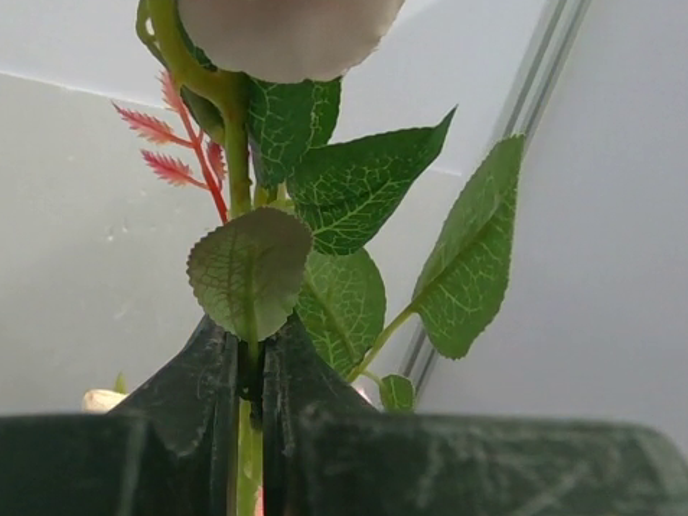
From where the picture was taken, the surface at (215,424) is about 8 cm away.
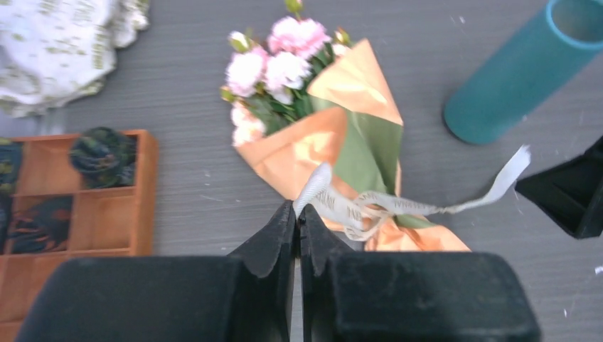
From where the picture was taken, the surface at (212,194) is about 48 cm away.
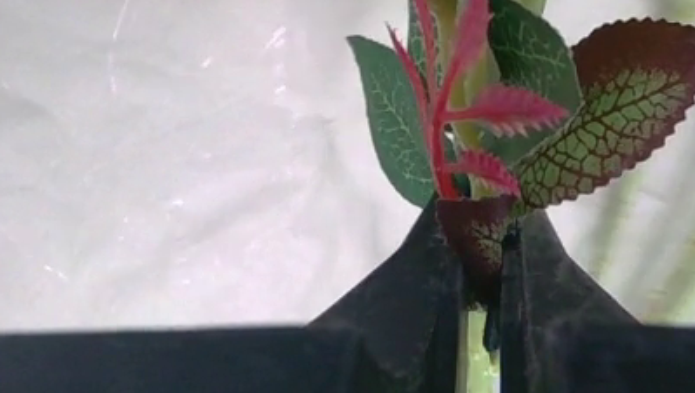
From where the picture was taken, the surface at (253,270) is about 25 cm away.
